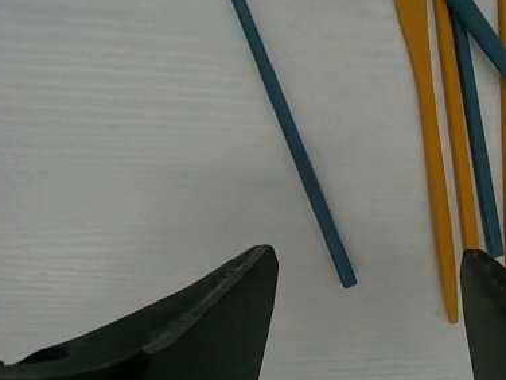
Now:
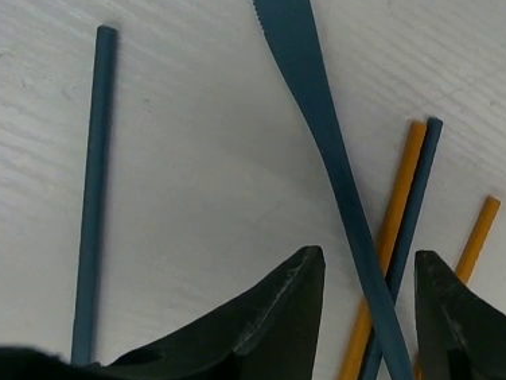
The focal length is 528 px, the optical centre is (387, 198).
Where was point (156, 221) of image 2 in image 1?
out of view
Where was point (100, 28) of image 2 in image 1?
out of view
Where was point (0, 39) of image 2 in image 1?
out of view
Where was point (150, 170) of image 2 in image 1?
out of view
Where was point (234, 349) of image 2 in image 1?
on the gripper
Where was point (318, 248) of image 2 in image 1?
on the gripper
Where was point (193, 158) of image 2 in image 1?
out of view
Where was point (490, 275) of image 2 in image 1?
out of view
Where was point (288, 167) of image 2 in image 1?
out of view
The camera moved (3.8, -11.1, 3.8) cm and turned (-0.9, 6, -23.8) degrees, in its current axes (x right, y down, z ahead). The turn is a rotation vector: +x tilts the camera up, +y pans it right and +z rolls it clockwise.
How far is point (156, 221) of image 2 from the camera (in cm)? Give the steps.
Same point in image 1: out of view, so can't triangulate
Estimated depth ≈ 15.2 cm
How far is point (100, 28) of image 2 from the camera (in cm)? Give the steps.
Same point in image 1: out of view, so can't triangulate
Estimated depth ≈ 12.8 cm
